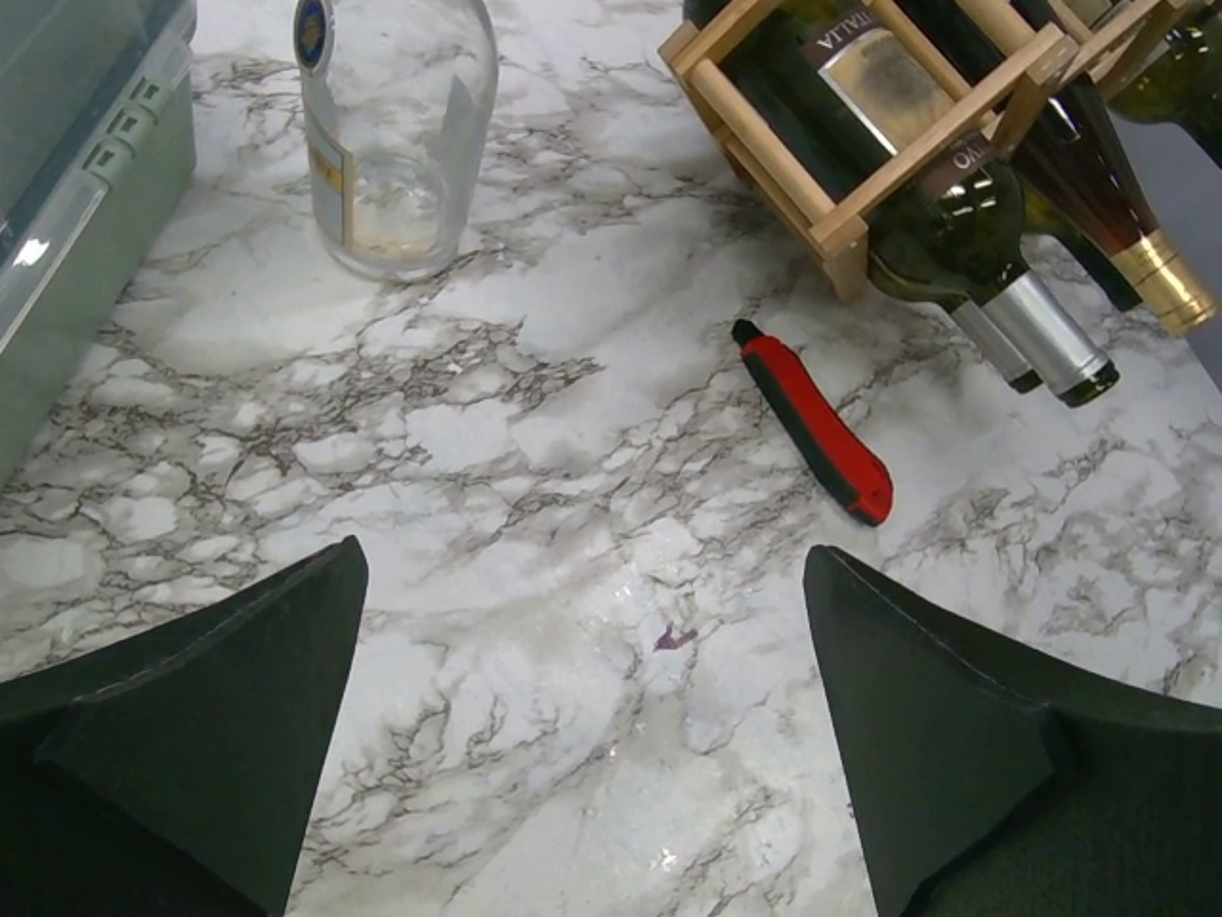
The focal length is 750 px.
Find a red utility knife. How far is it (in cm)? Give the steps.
Pixel: (850, 472)
Endpoints: (733, 325), (886, 516)
Span in pixels = sqrt((886 - 733)**2 + (516 - 325)**2) = 245 px
Physical span ~ 16.0 cm
Depth = focal length * physical span / span in pixels = 750 * 16.0 / 245 = 49.0 cm
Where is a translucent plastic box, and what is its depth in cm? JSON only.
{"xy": [96, 71], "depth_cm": 29.8}
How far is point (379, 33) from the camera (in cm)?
31.0
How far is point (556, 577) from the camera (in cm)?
40.9
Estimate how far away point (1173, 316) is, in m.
0.447
